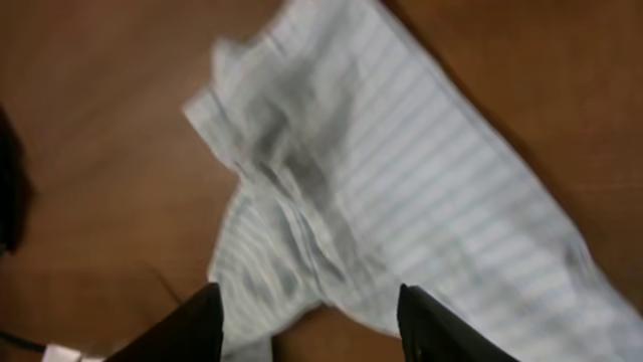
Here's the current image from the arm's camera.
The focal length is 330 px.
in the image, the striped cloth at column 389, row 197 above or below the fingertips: above
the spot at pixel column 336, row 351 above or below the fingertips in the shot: below
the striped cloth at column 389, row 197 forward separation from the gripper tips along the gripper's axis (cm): 7.9
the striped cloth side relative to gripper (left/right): right
